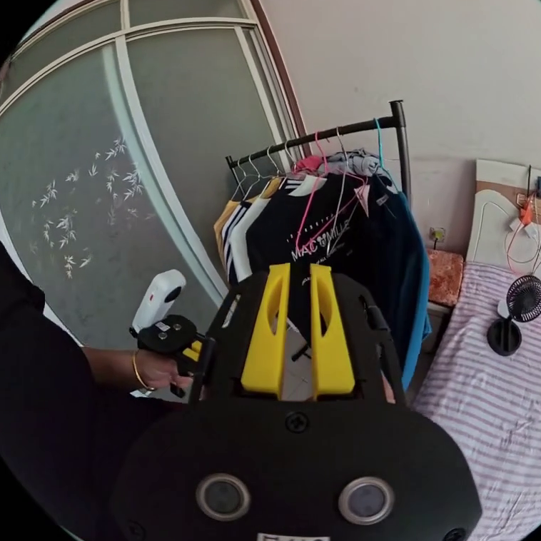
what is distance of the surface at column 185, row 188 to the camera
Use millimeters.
914mm.
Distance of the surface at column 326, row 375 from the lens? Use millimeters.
61mm.
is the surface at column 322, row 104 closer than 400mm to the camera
Nope.
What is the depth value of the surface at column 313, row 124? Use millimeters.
1125mm.
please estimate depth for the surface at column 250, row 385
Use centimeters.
6.1cm.
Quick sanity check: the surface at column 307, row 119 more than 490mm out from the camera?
Yep.
